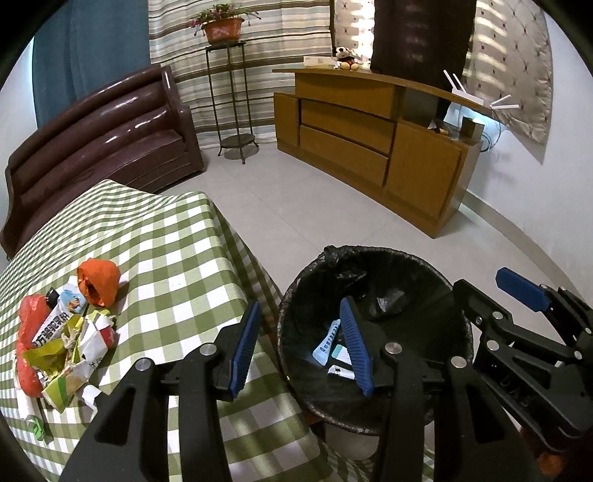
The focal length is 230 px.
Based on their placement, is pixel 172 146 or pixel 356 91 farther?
pixel 172 146

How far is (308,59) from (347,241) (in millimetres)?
1202

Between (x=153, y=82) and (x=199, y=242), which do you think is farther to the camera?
(x=153, y=82)

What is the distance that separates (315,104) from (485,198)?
3.936 feet

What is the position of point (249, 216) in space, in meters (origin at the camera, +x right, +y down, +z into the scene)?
(-0.263, -0.170, 1.156)

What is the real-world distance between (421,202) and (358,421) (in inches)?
39.77

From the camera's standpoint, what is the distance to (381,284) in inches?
11.85

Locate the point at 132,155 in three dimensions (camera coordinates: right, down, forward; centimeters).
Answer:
(-113.9, -63.6, 114.5)

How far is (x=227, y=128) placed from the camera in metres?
1.664

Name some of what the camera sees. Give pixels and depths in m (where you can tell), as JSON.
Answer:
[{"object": "plant stand", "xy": [237, 141], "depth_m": 1.547}, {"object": "green checked tablecloth", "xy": [166, 253], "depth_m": 0.177}, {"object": "wooden cabinet", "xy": [370, 130], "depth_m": 0.957}, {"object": "light blue sachet", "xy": [326, 339]}, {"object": "brown sofa", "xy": [104, 145]}, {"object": "black liner", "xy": [373, 256], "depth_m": 0.286}]

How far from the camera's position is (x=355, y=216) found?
3.680 feet

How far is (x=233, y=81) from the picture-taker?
137.8 cm

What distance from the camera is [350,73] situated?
30.37 inches

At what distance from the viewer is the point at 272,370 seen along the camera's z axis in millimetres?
118

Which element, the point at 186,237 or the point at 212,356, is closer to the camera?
the point at 212,356

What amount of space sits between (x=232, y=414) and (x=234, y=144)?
175.2 centimetres

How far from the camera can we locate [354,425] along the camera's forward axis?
0.147m

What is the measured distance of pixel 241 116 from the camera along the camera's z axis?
1.616 metres
